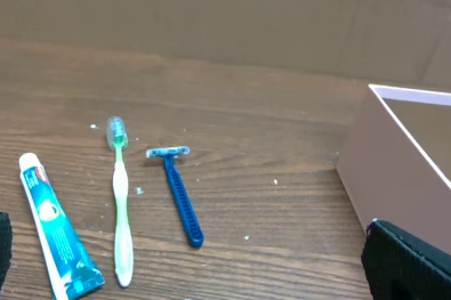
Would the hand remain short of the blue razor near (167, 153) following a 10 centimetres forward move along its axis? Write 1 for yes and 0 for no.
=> 1
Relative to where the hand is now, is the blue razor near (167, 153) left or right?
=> For the blue razor near (167, 153), it's left.
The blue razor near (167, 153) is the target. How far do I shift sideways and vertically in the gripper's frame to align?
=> It's 1.7 centimetres to the left and 13.7 centimetres down in the gripper's frame.
